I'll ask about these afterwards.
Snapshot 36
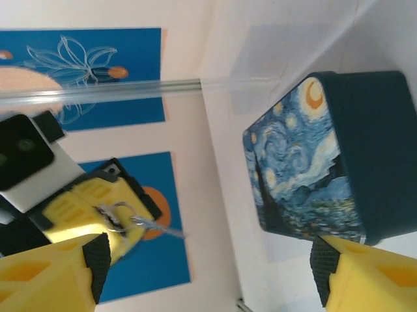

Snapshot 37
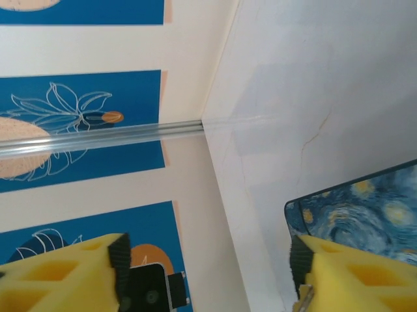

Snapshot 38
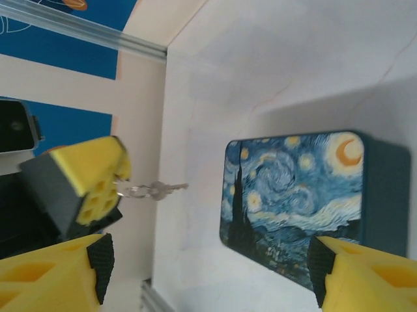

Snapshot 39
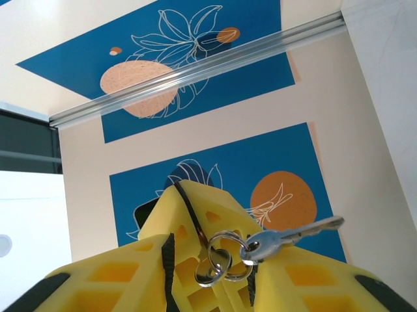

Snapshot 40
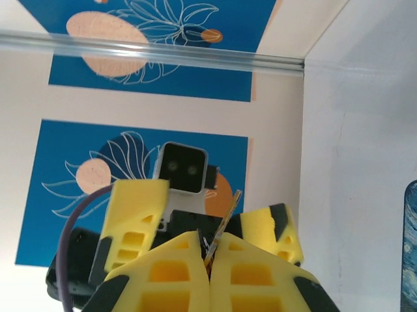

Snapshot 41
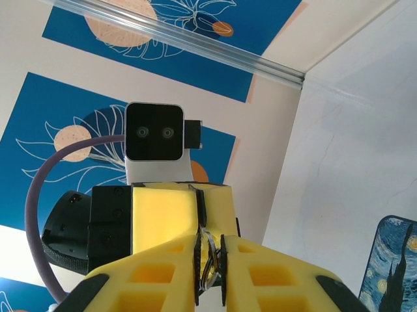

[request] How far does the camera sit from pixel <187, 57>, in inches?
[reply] around 30.1 inches
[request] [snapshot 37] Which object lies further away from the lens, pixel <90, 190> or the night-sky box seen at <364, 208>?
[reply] pixel <90, 190>
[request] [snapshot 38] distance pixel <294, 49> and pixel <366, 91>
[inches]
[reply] around 4.9 inches
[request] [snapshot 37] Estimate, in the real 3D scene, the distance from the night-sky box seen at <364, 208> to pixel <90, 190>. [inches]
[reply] around 28.5 inches
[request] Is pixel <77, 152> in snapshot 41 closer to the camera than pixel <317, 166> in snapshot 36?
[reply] no
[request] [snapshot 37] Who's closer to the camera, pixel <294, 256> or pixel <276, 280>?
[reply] pixel <294, 256>
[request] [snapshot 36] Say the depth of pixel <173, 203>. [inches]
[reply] around 32.0 inches
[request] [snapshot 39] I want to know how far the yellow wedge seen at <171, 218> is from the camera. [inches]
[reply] around 3.8 inches
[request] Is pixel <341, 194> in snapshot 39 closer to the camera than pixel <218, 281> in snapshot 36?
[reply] yes
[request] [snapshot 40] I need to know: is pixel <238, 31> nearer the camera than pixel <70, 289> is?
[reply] no
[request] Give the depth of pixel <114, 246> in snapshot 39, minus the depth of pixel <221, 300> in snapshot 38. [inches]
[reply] 14.3 inches
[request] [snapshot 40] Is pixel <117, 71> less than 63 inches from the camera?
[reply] yes
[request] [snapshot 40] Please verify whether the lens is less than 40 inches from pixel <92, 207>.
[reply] yes
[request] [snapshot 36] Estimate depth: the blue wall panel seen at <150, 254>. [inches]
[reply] around 29.8 inches
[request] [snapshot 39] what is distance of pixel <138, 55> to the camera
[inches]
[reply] around 25.7 inches
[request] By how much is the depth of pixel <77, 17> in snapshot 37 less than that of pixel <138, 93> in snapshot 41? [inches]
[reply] 11.6 inches
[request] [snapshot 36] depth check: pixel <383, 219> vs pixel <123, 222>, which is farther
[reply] pixel <383, 219>
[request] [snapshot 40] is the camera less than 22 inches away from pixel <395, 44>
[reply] yes
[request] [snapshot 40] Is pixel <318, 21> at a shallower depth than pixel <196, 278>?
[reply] no
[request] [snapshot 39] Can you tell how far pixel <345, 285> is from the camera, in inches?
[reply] around 2.3 inches
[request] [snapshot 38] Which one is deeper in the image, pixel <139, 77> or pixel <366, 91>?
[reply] pixel <139, 77>
